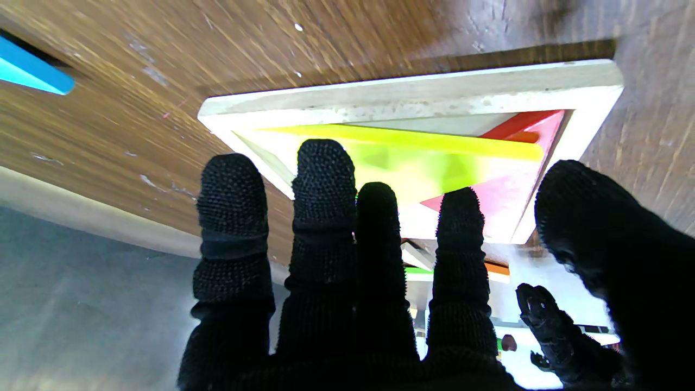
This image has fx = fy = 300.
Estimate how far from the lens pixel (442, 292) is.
Estimated at 12.0cm.
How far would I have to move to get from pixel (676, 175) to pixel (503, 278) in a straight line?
I get 22.6cm.
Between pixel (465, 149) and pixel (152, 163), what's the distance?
roughly 18.9cm
